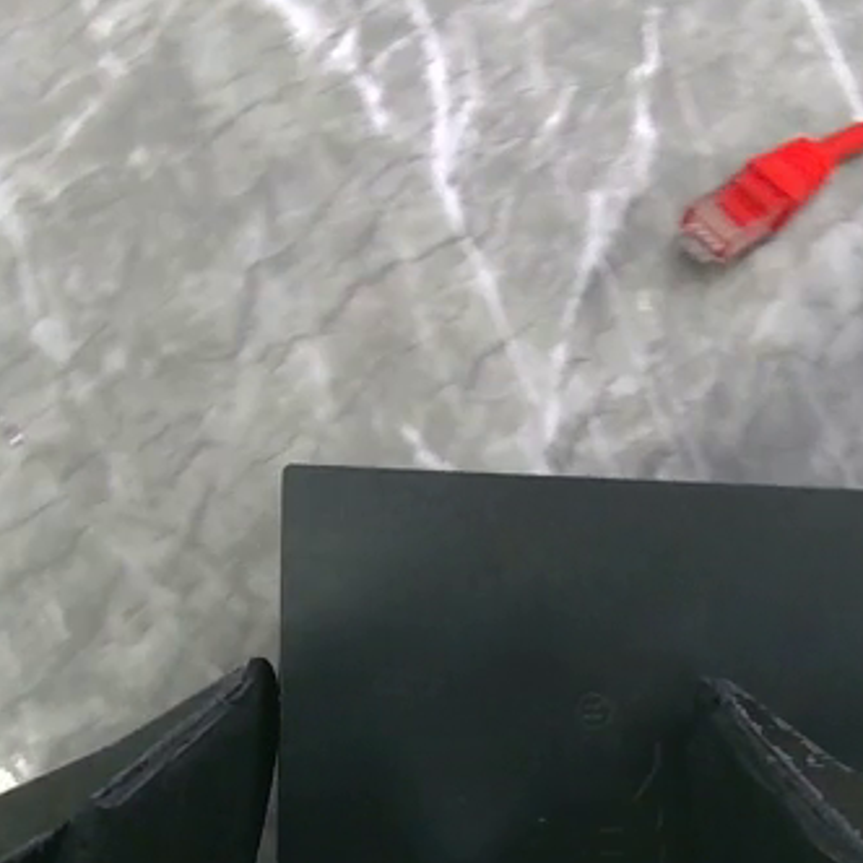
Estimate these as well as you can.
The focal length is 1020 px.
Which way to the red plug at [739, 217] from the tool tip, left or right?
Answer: right
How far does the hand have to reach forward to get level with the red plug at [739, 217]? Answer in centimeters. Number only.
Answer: 10.4
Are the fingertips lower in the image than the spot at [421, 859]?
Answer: no
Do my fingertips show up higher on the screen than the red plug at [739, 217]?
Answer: no
